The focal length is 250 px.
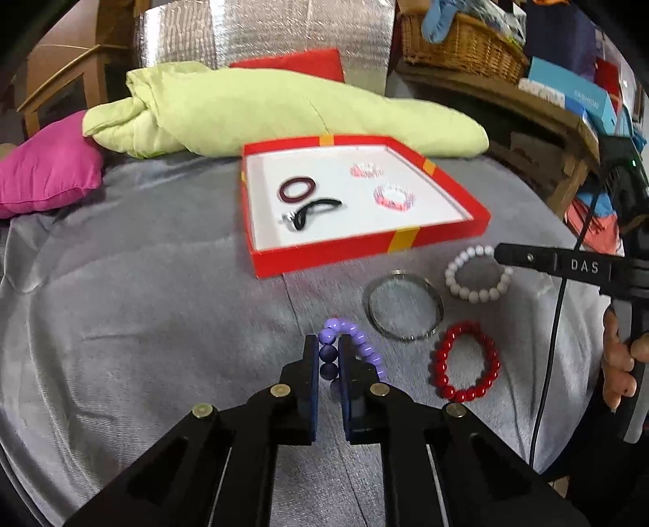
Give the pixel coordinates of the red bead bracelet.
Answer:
(467,360)

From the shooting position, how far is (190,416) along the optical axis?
6.2 cm

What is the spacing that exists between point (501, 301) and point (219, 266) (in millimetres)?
267

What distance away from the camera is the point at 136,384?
130mm

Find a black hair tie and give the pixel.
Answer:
(299, 218)

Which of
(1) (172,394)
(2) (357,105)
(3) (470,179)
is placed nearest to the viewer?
(1) (172,394)

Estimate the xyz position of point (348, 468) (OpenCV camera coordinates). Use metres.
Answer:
(0.014, 0.111, 0.114)

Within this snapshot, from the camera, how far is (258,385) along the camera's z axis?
0.144m

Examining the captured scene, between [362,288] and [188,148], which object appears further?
[188,148]

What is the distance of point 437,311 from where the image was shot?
18.6 centimetres

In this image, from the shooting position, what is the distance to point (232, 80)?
0.976 ft

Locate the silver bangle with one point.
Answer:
(403, 306)

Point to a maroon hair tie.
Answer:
(297, 189)

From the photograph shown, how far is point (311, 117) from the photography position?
0.355 meters

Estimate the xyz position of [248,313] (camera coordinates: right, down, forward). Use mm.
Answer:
(-57, 27, 181)

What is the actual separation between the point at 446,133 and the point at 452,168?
3.07 inches

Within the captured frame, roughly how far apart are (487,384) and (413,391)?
5.8cm

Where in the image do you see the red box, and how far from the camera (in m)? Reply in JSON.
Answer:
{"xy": [406, 238], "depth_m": 0.221}

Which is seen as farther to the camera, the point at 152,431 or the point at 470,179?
the point at 470,179

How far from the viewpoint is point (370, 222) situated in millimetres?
255

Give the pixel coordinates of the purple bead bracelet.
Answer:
(360, 344)

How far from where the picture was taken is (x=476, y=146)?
439mm

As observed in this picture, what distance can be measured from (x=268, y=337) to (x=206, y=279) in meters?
0.083
